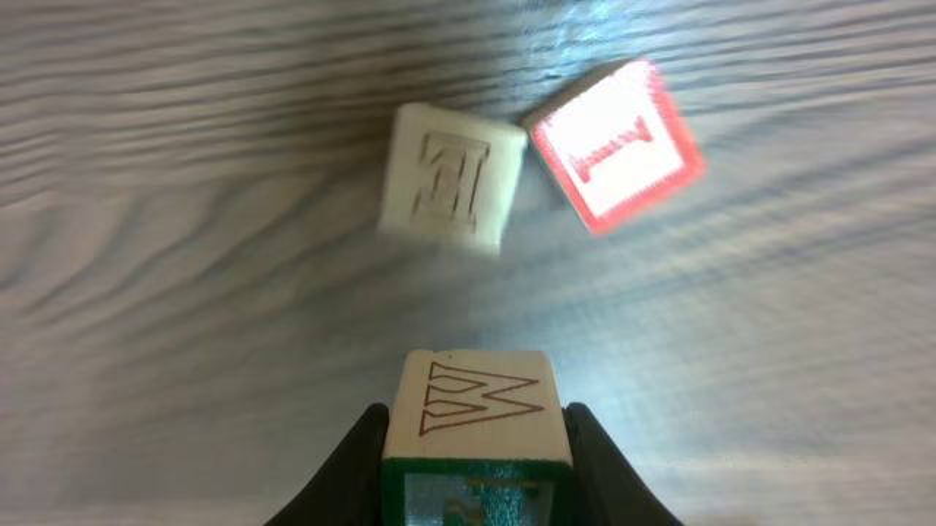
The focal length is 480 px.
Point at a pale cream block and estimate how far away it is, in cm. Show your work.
Location: (457, 151)
Edge pixels: (387, 164), (513, 191)
Size in pixels = √((513 − 387)² + (191 − 164)²) = 129 px
Physical size ≈ 3.0 cm
Depth = focal length × physical size / size in pixels = 480 × 3.0 / 129 = 11.2 cm
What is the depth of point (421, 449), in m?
0.07
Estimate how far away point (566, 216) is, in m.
0.15
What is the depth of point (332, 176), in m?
0.14
